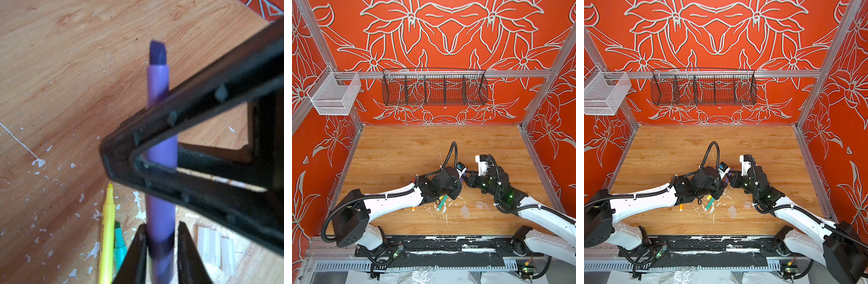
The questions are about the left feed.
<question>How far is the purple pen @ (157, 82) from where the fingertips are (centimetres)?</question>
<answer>7.8</answer>
